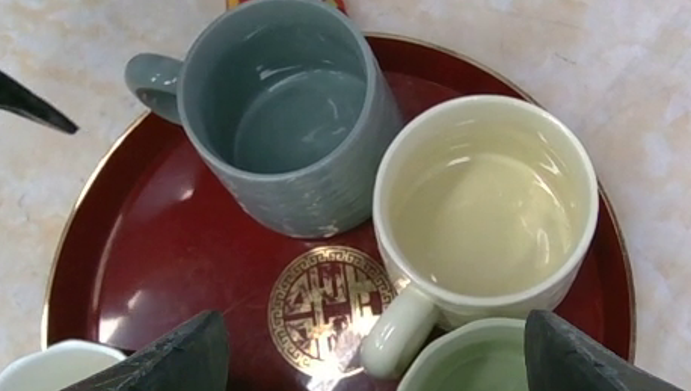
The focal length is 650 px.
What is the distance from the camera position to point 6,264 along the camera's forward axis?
396mm

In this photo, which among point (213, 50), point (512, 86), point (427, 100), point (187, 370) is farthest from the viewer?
point (427, 100)

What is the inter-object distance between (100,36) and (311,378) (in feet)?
0.84

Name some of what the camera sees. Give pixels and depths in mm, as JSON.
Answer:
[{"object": "cream cup", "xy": [485, 203], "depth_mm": 339}]

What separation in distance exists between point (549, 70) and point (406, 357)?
19.3 cm

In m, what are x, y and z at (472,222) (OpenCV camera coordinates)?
(0.068, 0.015, 0.341)

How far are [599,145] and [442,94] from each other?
3.59 inches

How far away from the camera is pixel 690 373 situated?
0.31 m

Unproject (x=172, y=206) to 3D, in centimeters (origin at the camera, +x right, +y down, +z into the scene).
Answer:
(-9.8, 0.7, 38.4)

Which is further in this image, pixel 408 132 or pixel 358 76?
pixel 358 76

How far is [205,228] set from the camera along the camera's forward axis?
0.38 metres

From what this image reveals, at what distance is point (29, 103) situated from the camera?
0.903 feet

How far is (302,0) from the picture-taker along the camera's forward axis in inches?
12.02

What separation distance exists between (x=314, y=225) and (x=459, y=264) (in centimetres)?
7.8

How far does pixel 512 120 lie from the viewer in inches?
11.02

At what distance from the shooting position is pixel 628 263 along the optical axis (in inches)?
12.14

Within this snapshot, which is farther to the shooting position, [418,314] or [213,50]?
[213,50]

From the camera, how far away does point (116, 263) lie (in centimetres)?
38.0
